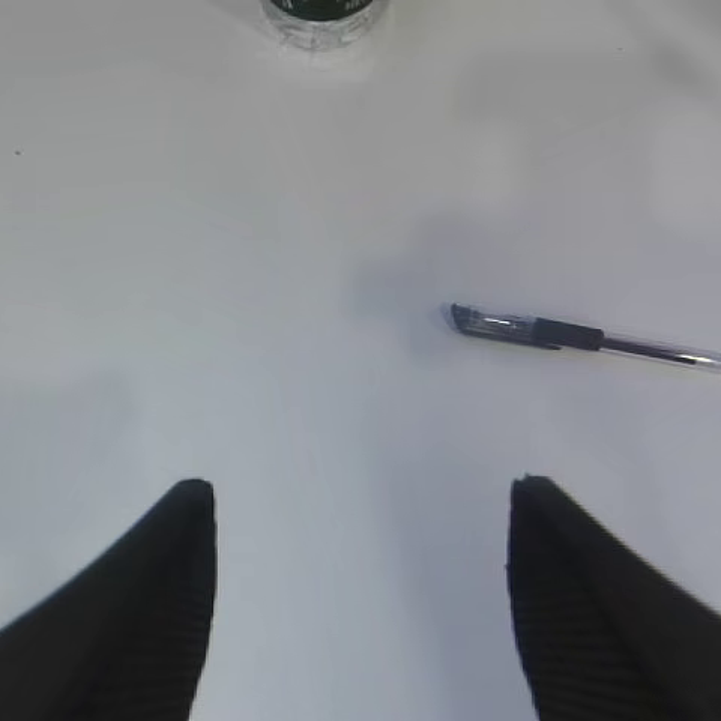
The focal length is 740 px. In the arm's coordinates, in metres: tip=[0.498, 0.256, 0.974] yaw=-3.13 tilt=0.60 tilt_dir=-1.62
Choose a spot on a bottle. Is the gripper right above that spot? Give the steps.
Bottle: at (340, 29)
Where the gripper would land: (333, 516)
Gap right in the picture ≈ -0.001 m
Gap up in the picture ≈ 0.222 m
Picture right, in the arm's axes = (cos(yaw), sin(yaw)) = (cos(-3.13), sin(-3.13)) = (-1.000, -0.012)
Picture up, in the arm's axes = (-sin(yaw), cos(yaw)) = (0.012, -1.000)
Move = gap right × picture right + gap up × picture up = -0.001 × (-1.000, -0.012) + 0.222 × (0.012, -1.000) = (0.004, -0.222) m
Target = tip + move = (0.498, 0.256) + (0.004, -0.222) = (0.502, 0.034) m
Length of the move = √(0.004² + (-0.222)²) = 0.222 m
Lined up (within 0.02 m)? 0.222 ≥ 0.02, so no
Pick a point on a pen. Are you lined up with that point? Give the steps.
Pen: at (547, 334)
Where the gripper would land: (333, 516)
Gap right in the picture ≈ 0.094 m
Gap up in the picture ≈ 0.080 m
Picture right, in the arm's axes = (cos(yaw), sin(yaw)) = (cos(-3.13), sin(-3.13)) = (-1.000, -0.012)
Picture up, in the arm's axes = (-sin(yaw), cos(yaw)) = (0.012, -1.000)
Move = gap right × picture right + gap up × picture up = 0.094 × (-1.000, -0.012) + 0.080 × (0.012, -1.000) = (-0.093, -0.081) m
Target = tip + move = (0.498, 0.256) + (-0.093, -0.081) = (0.405, 0.175) m
Length of the move = √((-0.093)² + (-0.081)²) = 0.123 m
Lined up (within 0.02 m)? 0.123 ≥ 0.02, so no
